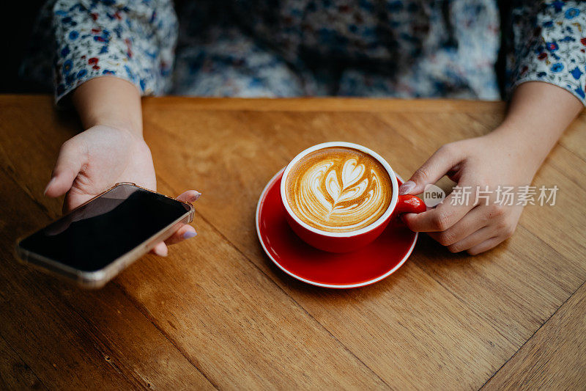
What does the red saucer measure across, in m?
0.141 m
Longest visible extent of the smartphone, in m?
0.142 m
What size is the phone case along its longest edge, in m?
0.134 m
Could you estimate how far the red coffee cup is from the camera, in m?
0.424 m
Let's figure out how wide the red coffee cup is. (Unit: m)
0.099 m
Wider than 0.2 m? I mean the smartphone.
nope
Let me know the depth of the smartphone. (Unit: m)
0.397 m
